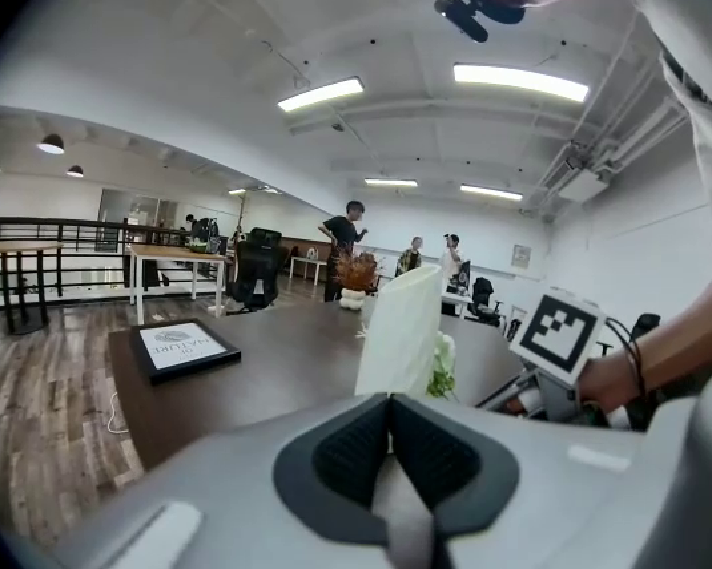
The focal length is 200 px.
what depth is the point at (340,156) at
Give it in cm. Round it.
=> 434cm.
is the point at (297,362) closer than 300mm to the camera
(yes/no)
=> No.
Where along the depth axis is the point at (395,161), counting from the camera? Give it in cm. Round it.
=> 399cm.
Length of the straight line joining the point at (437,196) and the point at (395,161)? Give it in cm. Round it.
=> 136cm.
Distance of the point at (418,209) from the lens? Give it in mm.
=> 4819mm.
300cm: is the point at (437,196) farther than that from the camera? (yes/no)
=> Yes.
